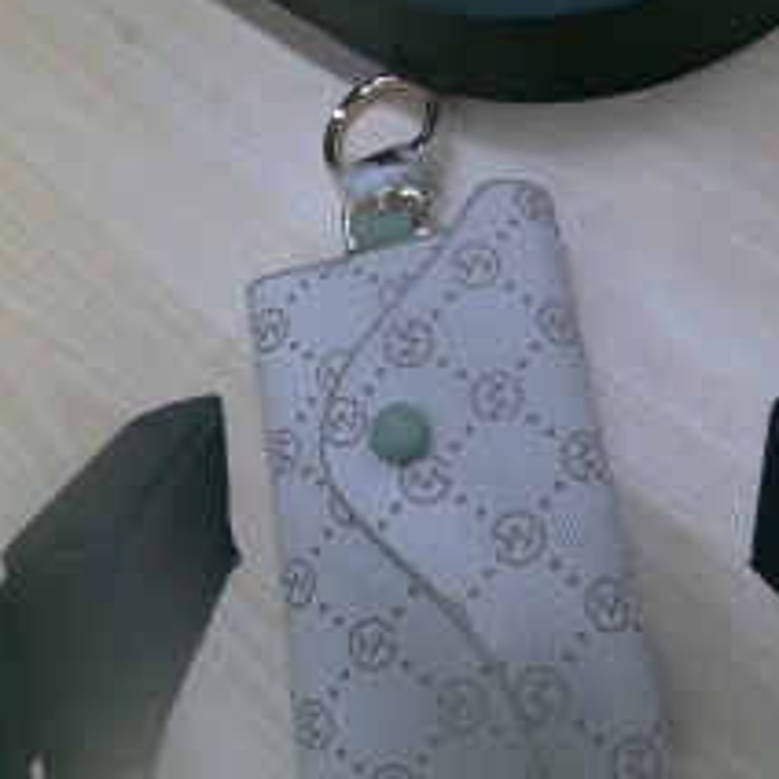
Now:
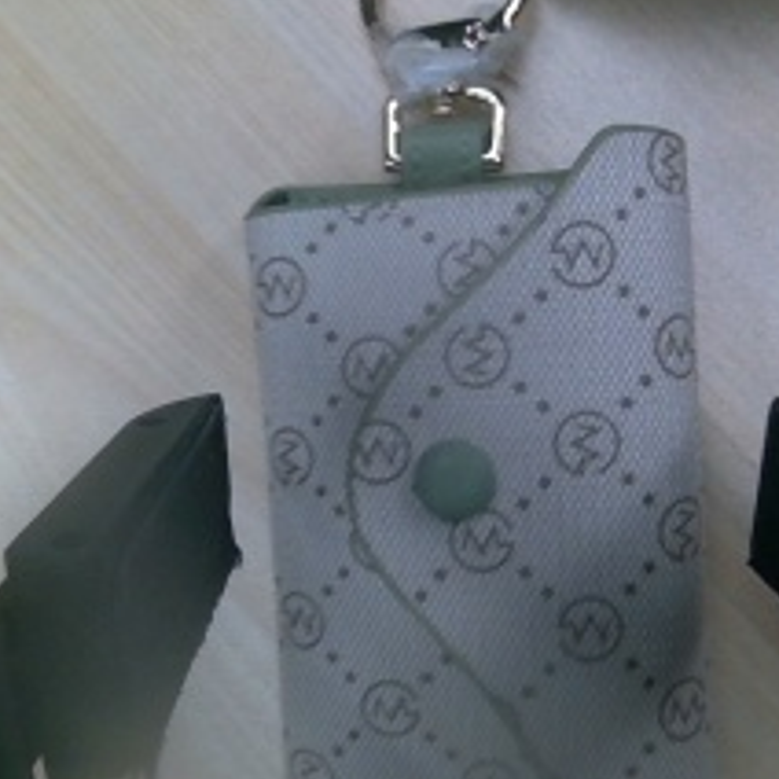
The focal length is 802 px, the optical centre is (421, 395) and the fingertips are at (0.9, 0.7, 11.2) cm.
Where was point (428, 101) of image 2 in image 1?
[372, 201]
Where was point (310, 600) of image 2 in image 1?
[304, 564]
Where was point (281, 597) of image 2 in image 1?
[282, 570]
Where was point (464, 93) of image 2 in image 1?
[398, 194]
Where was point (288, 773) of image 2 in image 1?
[296, 733]
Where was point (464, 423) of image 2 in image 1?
[404, 392]
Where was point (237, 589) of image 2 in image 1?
[239, 590]
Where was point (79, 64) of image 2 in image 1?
[132, 224]
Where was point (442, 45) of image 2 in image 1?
[379, 164]
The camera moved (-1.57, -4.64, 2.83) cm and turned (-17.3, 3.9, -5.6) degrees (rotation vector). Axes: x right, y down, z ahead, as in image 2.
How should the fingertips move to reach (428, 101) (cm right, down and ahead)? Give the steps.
Match in image 1: (372, 201)
Lens distortion: small
Without the rotation = (372, 201) rotated by (17.3, -3.9, 5.6) degrees = (341, -95)
Shift in y = -95 − 101 = -196 px
Pixels from centre = -95 − 395 = -490 px
Depth = (focal length × move down − pixels from centre × move ahead) / shift = (802 × (-4.64) − (-490) × 2.83) / (-196) = (-3721.28 − (-1386.7)) / (-196) = -2334.58 / (-196) = 11.9 cm
Right of the camera = (x − centre x) × depth / focal length = (428 − 421) × 11.9 / 802 = 0.1 cm
Down from the camera = (y − centre y) × depth / focal length = (101 − 395) × 11.9 / 802 = -4.4 cm
From the fingertips = (right, down, depth) − fingertips = (0.1, -4.4, 11.9) − (0.9, 0.7, 11.2) = (-0.8, -5.1, 0.7) cm
Would closing now pinch that exact spot? no
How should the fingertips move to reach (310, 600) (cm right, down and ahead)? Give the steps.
Match in image 1: (304, 564)
Lens distortion: small
Without the rotation = (304, 564) rotated by (17.3, -3.9, 5.6) degrees = (245, 305)
Shift in y = 305 − 600 = -295 px
Pixels from centre = 305 − 395 = -90 px
Depth = (focal length × move down − pixels from centre × move ahead) / shift = (802 × (-4.64) − (-90) × 2.83) / (-295) = (-3721.28 − (-254.7)) / (-295) = -3466.58 / (-295) = 11.8 cm
Right of the camera = (x − centre x) × depth / focal length = (310 − 421) × 11.8 / 802 = -1.6 cm
Down from the camera = (y − centre y) × depth / focal length = (600 − 395) × 11.8 / 802 = 3.0 cm
From the fingertips = (right, down, depth) − fingertips = (-1.6, 3.0, 11.8) − (0.9, 0.7, 11.2) = (-2.5, 2.3, 0.6) cm
Would closing now pinch that exact spot? no
